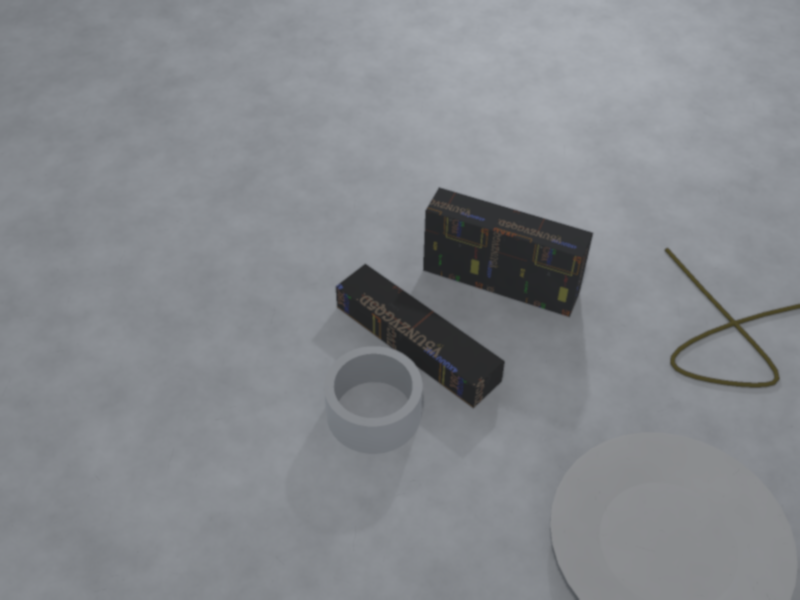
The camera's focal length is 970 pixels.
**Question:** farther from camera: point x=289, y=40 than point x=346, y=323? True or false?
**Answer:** True

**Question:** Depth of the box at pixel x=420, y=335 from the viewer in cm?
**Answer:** About 98.8 centimetres

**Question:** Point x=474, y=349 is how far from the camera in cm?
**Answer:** About 97.7 centimetres

